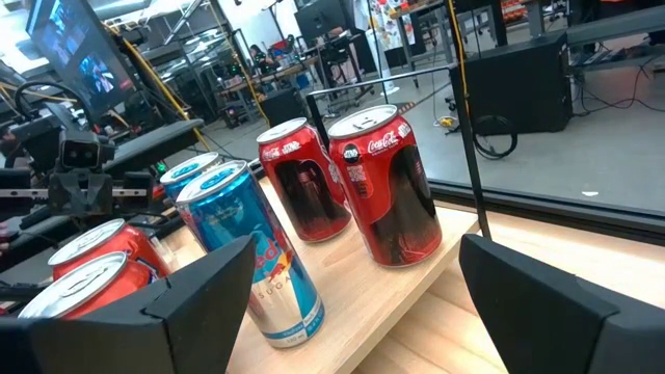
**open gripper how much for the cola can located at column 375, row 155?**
0.06 m

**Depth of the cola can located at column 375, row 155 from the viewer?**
0.23 m

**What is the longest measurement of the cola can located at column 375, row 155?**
0.13 m

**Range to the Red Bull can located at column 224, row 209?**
0.21 m

